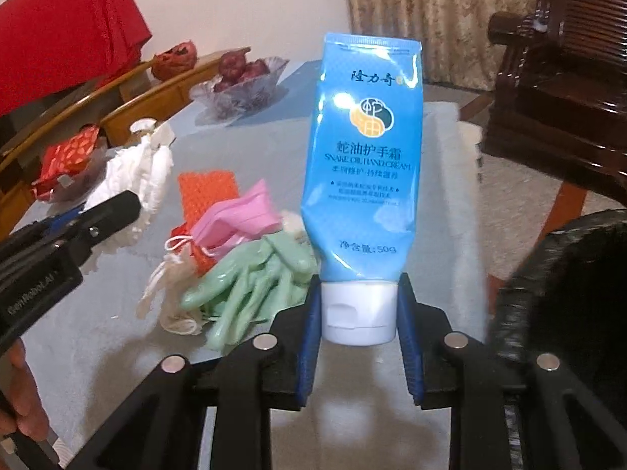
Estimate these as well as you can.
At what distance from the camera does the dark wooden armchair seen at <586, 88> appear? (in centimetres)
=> I'd say 98.3 cm.
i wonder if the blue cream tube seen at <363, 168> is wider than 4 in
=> No.
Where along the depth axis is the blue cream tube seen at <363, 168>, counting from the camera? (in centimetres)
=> That's 11.4 cm.
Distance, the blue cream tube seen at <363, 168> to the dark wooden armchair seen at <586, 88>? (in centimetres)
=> It's about 138.2 cm.
